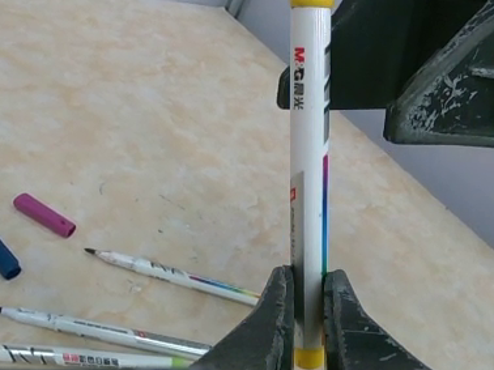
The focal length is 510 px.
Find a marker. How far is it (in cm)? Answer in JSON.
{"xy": [115, 335], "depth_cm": 30.5}
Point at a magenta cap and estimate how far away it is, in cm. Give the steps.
Position in the image: (25, 201)
Endpoints: (16, 198), (72, 232)
Apparent size = √((72 − 16)² + (232 − 198)²) = 66 px
Physical size ≈ 4.4 cm
Distance = focal length × physical size / apparent size = 510 × 4.4 / 66 = 34.0 cm
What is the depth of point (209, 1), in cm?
85.3
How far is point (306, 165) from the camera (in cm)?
13.1
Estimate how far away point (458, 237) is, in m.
0.63
